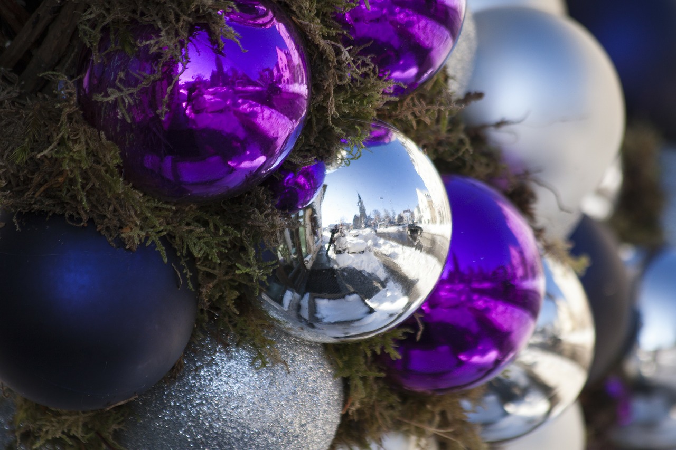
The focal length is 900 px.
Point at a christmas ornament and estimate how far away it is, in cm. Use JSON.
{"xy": [548, 107], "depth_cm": 32.4}
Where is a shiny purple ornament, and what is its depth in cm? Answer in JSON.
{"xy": [475, 297], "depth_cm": 26.9}
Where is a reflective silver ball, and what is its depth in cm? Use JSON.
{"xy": [363, 245], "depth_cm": 23.5}
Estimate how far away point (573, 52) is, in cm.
33.1
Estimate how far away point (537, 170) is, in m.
0.330
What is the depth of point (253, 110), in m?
0.215
